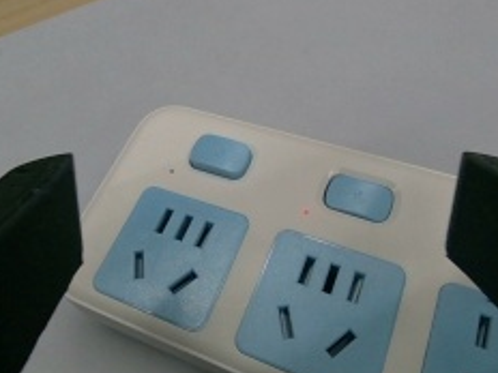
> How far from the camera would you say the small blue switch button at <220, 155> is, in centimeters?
13.9 centimeters
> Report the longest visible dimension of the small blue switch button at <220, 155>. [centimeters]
1.8 centimeters
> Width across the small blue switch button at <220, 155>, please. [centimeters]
1.2 centimeters
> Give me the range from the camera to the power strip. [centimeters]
12.2 centimeters
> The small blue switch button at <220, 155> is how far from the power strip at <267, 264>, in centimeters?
3.6 centimeters
